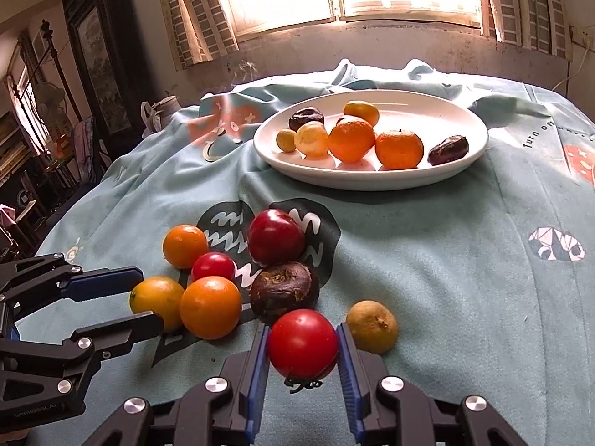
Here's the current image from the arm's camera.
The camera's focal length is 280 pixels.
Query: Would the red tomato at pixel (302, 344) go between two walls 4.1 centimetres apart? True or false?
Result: True
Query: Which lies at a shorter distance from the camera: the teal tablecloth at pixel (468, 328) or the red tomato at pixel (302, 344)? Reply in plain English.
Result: Comparing the teal tablecloth at pixel (468, 328) and the red tomato at pixel (302, 344), the smaller distance from the camera belongs to the red tomato.
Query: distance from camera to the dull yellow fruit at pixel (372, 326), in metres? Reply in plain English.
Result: From the viewpoint of this photo, the dull yellow fruit at pixel (372, 326) is 0.129 metres away.
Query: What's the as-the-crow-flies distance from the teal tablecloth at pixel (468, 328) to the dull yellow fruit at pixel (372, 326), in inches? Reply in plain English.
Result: The vector from the teal tablecloth at pixel (468, 328) to the dull yellow fruit at pixel (372, 326) has a length of 2.1 inches.
